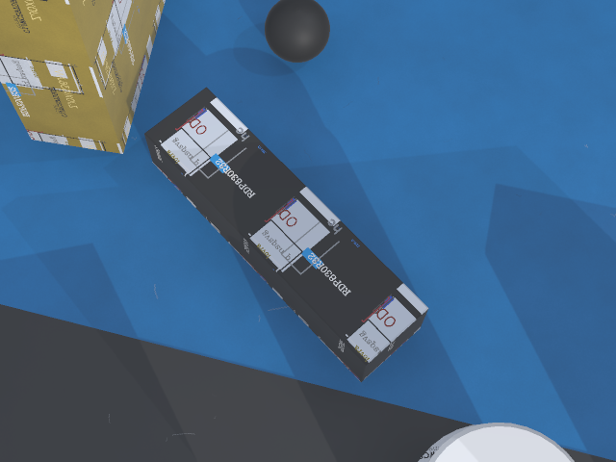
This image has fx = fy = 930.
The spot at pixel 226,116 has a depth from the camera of 52 cm.
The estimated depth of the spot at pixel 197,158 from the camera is 51 cm.
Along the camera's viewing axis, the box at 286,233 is 50 cm out.
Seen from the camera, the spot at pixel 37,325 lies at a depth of 51 cm.
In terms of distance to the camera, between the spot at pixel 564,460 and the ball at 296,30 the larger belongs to the ball at 296,30.
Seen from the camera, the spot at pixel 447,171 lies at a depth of 55 cm.
